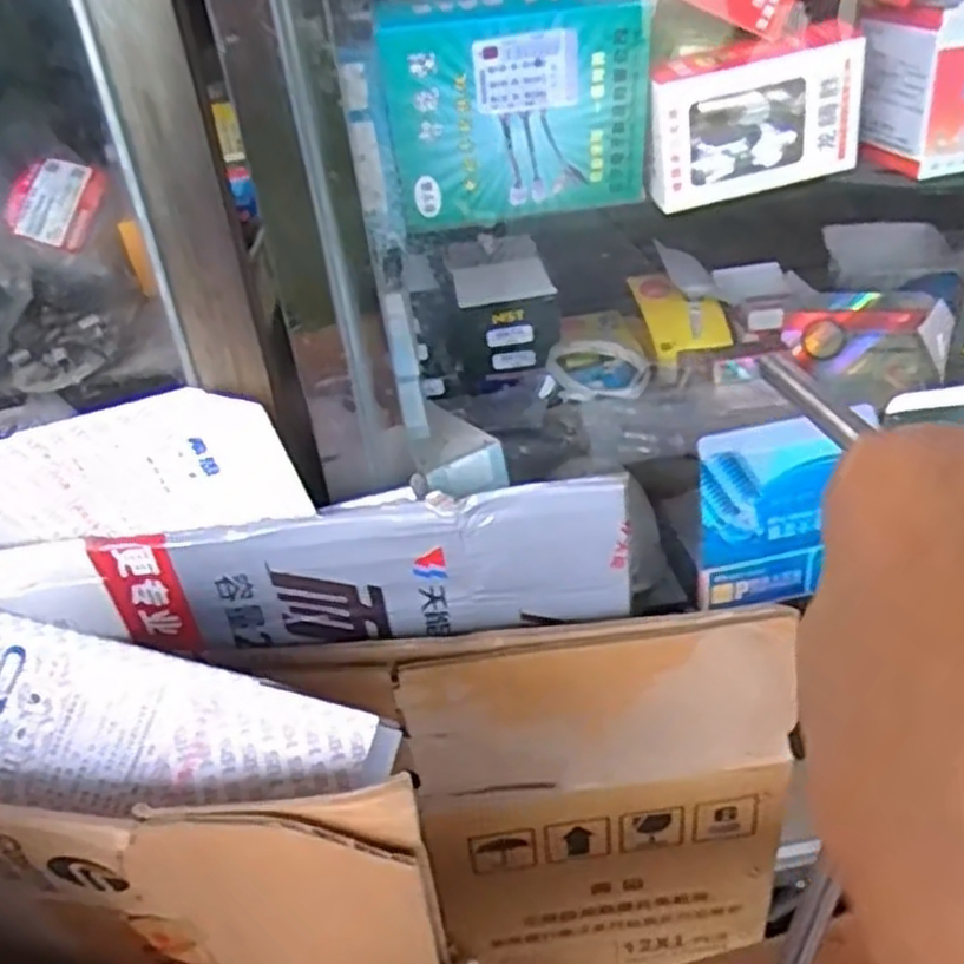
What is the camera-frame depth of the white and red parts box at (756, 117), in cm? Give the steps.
Opposite edges: (648, 142), (862, 90)
Real size across the line of sight ≈ 11.9 cm
Apparent size = sqrt((862 - 648)^2 + (142 - 90)^2) = 220 px
Focal length ≈ 900 px
Distance = focal length * real size / apparent size = 900 * 11.9 / 220 = 48.7 cm
